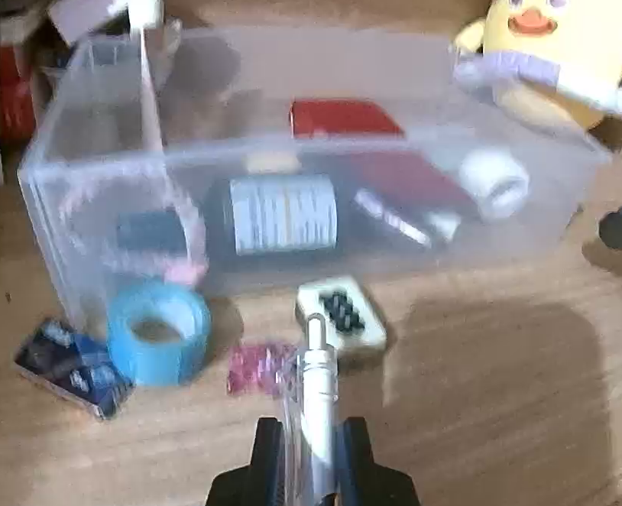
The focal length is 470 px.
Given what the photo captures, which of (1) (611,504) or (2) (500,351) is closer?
(1) (611,504)

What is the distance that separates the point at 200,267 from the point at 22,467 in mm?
104

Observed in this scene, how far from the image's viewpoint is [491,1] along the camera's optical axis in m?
0.427

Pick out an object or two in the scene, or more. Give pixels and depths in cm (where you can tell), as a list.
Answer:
- white pen [315,433]: 11.3 cm
- pink glittery scrap [254,365]: 17.1 cm
- blue tape roll [159,335]
- clear plastic bin [543,203]
- wooden table [543,433]: 16.5 cm
- red box [345,117]: 28.4 cm

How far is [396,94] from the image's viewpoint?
0.324 m

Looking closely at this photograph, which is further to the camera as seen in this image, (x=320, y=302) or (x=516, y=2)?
(x=516, y=2)

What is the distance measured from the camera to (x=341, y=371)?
180 mm

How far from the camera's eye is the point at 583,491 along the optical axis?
0.144 m

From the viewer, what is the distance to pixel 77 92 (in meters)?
0.200

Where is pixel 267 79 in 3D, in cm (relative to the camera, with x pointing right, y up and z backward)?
(-2.8, 11.4, -29.4)

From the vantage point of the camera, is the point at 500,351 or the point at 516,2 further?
the point at 516,2

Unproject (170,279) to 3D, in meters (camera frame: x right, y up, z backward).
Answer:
(-0.056, -0.010, -0.182)

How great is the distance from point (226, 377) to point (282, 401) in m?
0.024

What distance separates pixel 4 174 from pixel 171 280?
18.4 centimetres

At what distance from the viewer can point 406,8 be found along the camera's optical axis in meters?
0.416

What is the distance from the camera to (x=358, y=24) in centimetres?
41.5

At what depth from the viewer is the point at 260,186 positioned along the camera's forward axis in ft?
0.537

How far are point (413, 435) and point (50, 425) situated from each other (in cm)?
13.6
